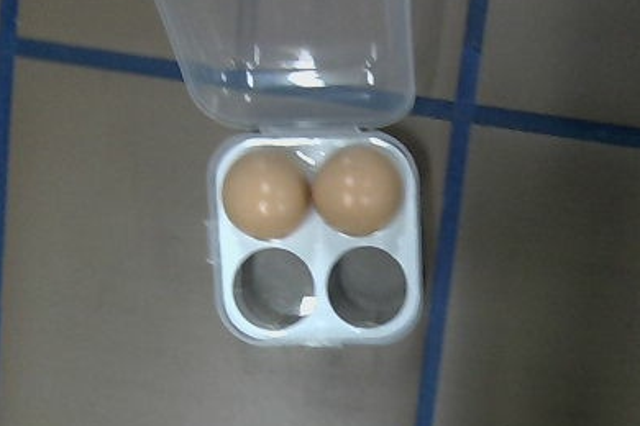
Q1. Would a sticker reading 'bigger of the pair' be misplaced if it went on the tan egg at pixel column 265, row 194 rather than the small white egg tray at pixel column 320, row 244?
1: yes
2: no
A1. 1

Q2. Should the robot plan a narrower path for the small white egg tray at pixel column 320, row 244 than for the tan egg at pixel column 265, row 194?
1: no
2: yes
A2. 1

